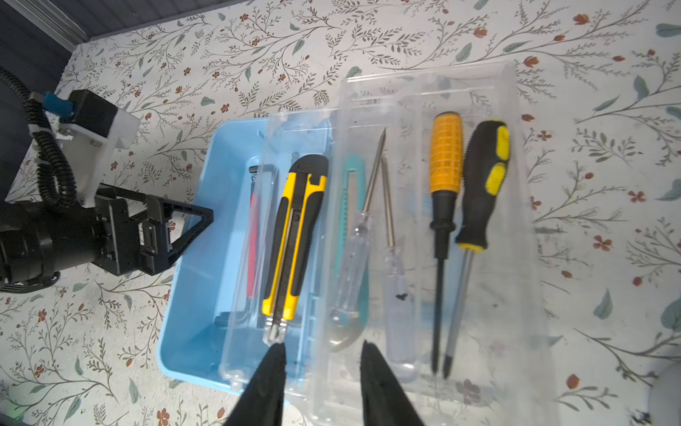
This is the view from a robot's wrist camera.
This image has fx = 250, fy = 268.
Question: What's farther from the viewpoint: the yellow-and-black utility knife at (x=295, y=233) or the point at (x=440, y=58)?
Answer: the point at (x=440, y=58)

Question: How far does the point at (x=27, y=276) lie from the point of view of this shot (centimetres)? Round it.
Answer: ~18 centimetres

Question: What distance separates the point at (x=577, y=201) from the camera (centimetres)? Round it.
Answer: ~27 centimetres

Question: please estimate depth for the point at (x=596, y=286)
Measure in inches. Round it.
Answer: ~10 inches

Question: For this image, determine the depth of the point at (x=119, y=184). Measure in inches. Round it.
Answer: ~17 inches

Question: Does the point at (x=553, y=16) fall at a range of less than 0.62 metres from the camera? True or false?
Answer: true

